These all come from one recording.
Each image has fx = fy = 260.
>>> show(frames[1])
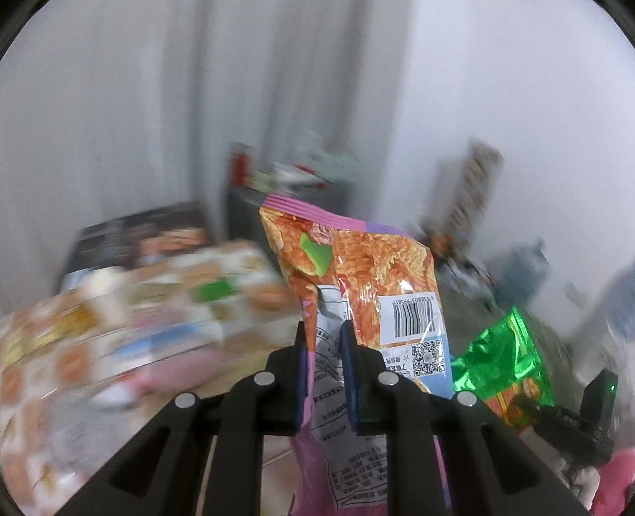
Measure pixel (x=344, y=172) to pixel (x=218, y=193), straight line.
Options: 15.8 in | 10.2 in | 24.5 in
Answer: 24.5 in
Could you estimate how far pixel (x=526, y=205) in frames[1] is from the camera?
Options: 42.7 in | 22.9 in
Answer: 42.7 in
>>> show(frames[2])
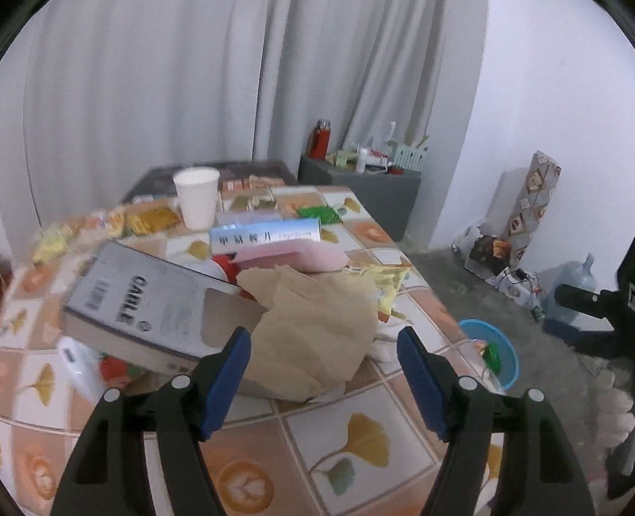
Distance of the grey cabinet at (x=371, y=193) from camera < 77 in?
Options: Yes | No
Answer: Yes
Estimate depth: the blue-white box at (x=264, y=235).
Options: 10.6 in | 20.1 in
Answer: 10.6 in
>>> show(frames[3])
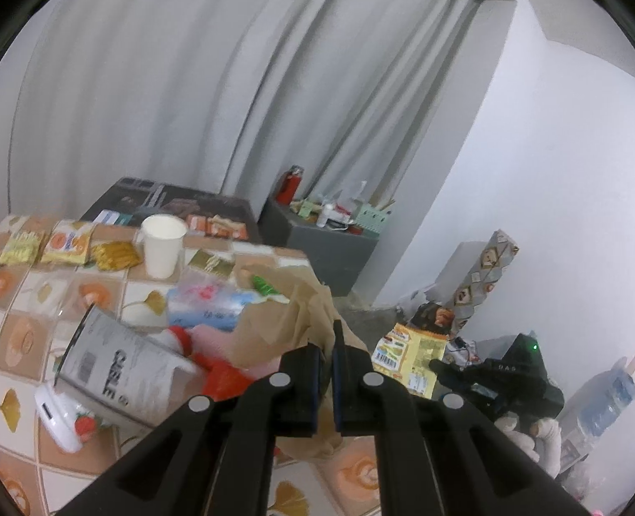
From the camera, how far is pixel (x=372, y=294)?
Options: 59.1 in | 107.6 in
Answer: 59.1 in
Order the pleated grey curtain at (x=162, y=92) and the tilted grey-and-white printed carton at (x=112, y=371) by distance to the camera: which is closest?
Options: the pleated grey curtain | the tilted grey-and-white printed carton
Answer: the tilted grey-and-white printed carton
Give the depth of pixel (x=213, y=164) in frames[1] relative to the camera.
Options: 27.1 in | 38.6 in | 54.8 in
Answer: 38.6 in
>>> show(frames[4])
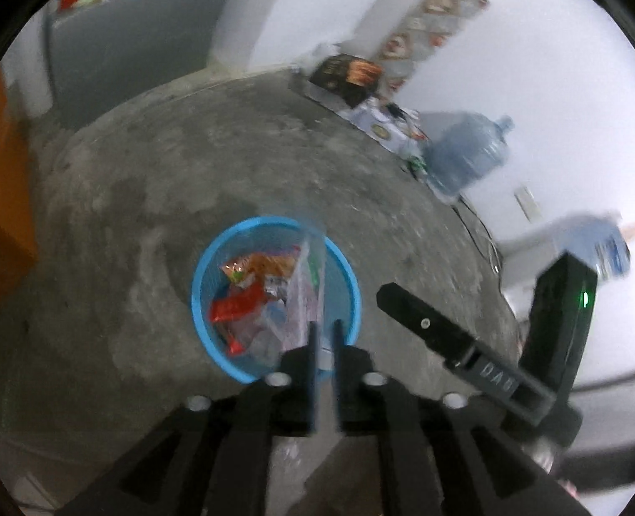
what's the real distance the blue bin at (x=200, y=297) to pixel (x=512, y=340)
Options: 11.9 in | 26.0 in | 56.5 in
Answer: 56.5 in
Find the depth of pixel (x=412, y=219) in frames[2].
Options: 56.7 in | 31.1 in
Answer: 56.7 in
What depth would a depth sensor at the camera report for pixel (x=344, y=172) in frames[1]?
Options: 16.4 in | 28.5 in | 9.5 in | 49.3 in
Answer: 49.3 in
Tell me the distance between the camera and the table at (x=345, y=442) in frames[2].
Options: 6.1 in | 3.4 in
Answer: 6.1 in
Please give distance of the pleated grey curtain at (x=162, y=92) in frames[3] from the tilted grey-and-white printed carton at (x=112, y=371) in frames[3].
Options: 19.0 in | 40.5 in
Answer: 40.5 in
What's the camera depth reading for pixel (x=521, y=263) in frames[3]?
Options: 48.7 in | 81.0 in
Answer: 48.7 in
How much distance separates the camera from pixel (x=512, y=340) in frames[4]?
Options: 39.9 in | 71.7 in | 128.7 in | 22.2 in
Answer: 39.9 in
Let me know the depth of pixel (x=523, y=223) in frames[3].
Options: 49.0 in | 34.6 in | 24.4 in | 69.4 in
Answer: 49.0 in
